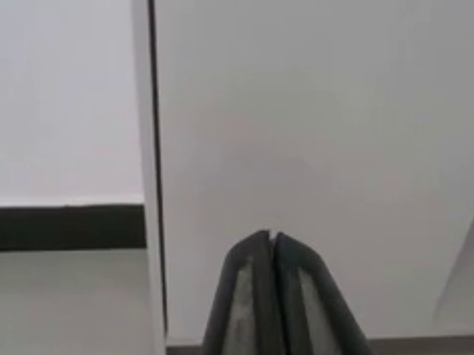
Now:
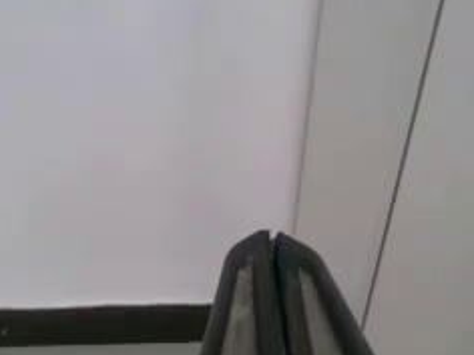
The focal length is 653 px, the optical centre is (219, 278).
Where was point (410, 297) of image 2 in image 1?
[199, 173]
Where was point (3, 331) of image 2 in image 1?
out of view
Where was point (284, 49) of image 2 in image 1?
out of view
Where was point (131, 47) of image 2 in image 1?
out of view
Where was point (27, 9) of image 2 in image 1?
out of view
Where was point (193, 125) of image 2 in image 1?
out of view
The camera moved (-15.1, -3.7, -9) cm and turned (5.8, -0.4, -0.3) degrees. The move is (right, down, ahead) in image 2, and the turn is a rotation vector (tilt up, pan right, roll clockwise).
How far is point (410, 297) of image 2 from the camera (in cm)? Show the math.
Match in image 1: (199, 173)
Lens distortion: small
Corrected for the turn = (199, 173) rotated by (-5.8, 0.4, 0.3) degrees = (204, 240)
Shift in x = 204 − 410 = -206 px
Pixels from centre = 204 − 219 = -15 px
Depth = (focal length × move right − pixels from centre × move ahead) ÷ shift = (653 × (-15.1) − (-15) × (-9)) ÷ (-206) = (-9860.3 − 135) ÷ (-206) = -9995.3 ÷ (-206) = 48.5 cm
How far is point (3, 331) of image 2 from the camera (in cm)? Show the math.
Match in image 1: out of view, so can't triangulate
Depth ≈ 75.4 cm
